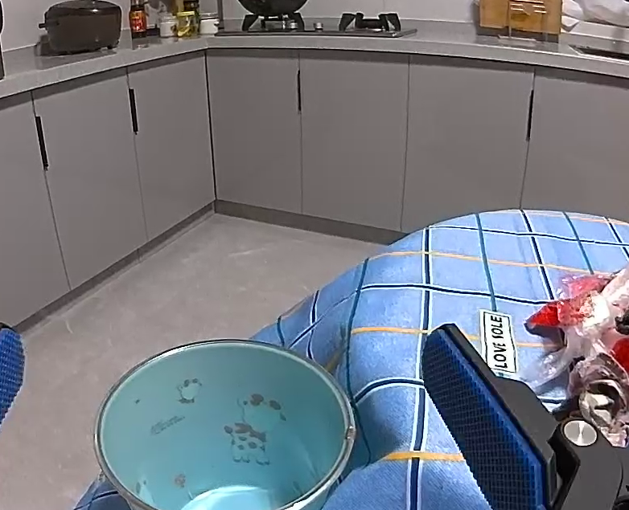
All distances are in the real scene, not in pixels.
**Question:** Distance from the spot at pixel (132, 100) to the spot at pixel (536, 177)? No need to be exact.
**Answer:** roughly 139 cm

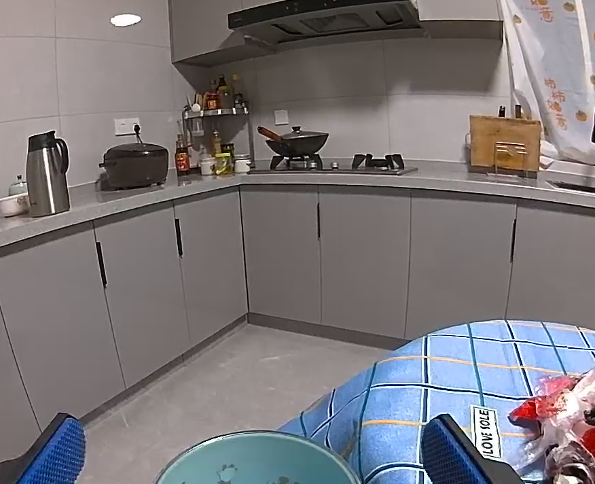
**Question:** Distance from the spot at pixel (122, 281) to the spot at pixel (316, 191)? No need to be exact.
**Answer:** roughly 90 cm

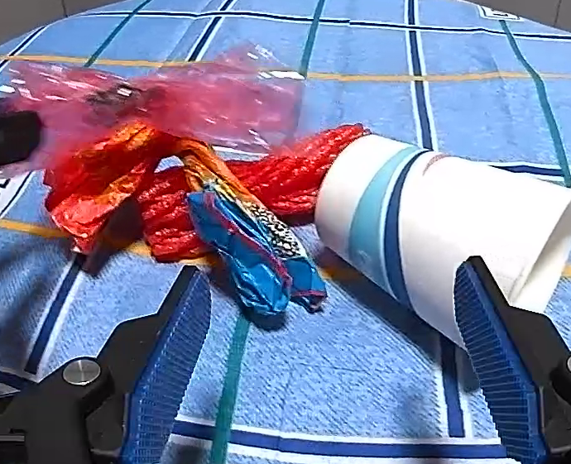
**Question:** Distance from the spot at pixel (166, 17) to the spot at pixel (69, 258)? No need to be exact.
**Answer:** roughly 25 cm

